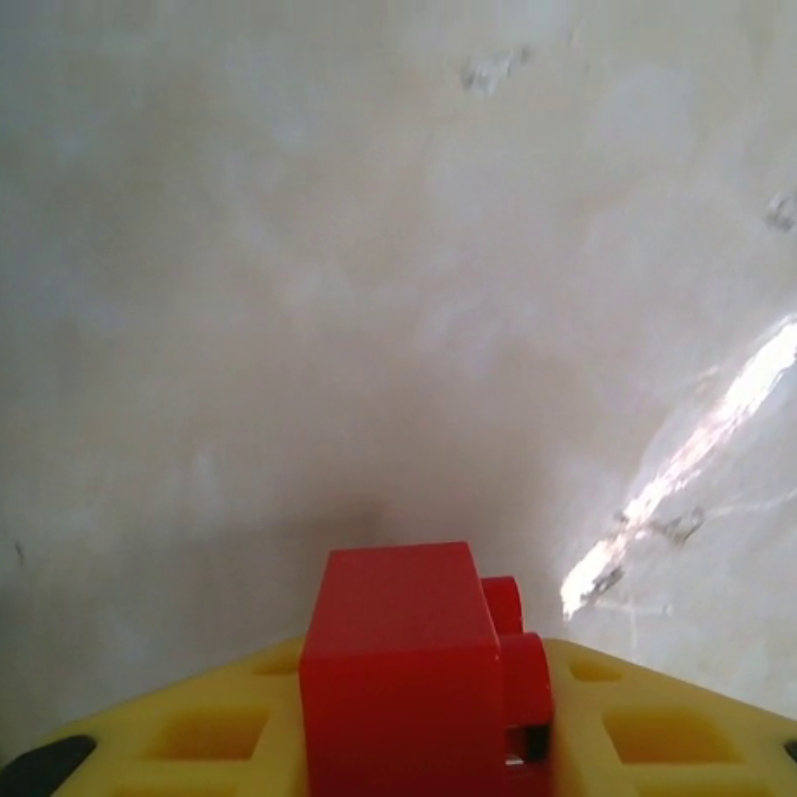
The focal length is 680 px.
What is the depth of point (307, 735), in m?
0.07
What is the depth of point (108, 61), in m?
0.10
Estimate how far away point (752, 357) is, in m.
0.11
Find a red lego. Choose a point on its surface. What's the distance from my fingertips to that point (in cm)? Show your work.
Where the fingertips would meet: at (439, 670), depth ≈ 9.4 cm
Red lego: at (423, 680), depth ≈ 6.7 cm
Ahead = object depth - fingertip depth = 6.7 - 9.4 = -2.7 cm
Right of the fingertips ≈ -0.2 cm
Down from the fingertips ≈ -0.9 cm
Straight-line distance = √(ahead² + right² + down²) = √((-2.7)² + (-0.2)² + (-0.9)²) = 2.9 cm
